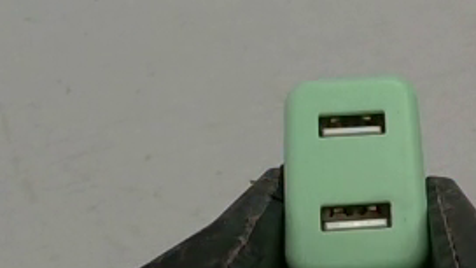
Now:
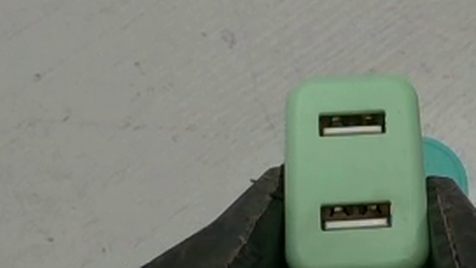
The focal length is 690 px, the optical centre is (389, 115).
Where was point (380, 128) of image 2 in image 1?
moved
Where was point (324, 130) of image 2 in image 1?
moved
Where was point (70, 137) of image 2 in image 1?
[152, 210]
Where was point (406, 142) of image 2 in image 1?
moved
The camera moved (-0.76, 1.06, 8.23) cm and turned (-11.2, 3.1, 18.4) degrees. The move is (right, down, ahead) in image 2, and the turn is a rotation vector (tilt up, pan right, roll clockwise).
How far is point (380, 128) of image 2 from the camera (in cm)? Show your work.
Match in image 1: it moved, so can't triangulate
Estimated depth ≈ 12.9 cm
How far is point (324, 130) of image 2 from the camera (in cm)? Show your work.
Match in image 1: it moved, so can't triangulate
Estimated depth ≈ 12.9 cm
